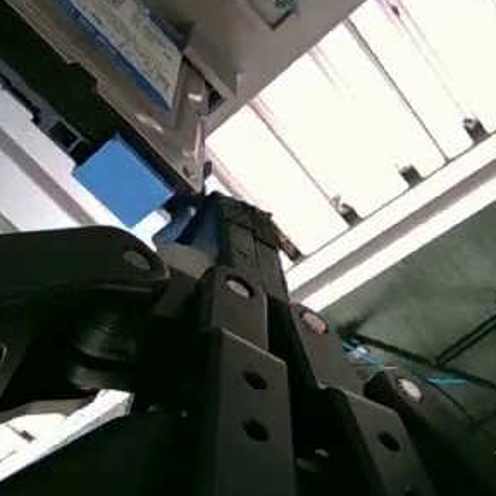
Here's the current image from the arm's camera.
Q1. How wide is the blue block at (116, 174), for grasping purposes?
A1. 1.0in

